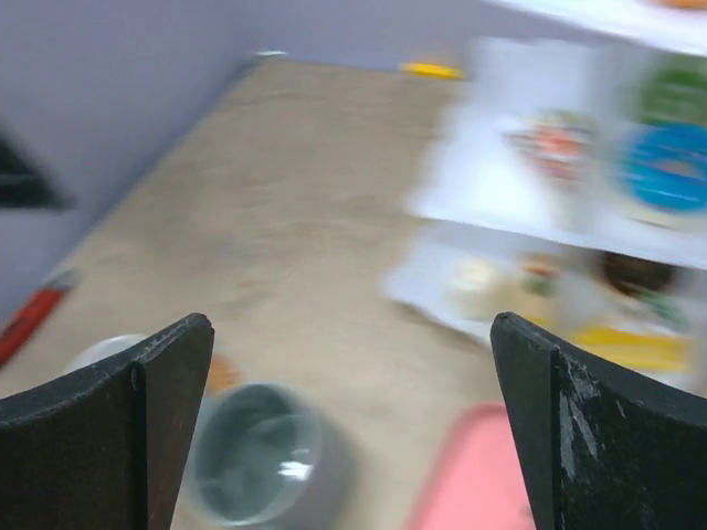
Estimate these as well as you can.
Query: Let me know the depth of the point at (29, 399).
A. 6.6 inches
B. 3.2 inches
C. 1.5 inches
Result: B. 3.2 inches
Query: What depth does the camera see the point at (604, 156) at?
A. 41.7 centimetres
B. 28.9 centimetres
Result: B. 28.9 centimetres
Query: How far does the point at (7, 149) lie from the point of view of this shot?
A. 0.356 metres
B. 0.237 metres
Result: A. 0.356 metres
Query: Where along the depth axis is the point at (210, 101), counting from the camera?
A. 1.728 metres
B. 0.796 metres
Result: B. 0.796 metres
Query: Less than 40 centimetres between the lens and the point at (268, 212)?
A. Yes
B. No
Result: B. No
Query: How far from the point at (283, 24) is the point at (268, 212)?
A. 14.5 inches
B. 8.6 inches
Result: A. 14.5 inches
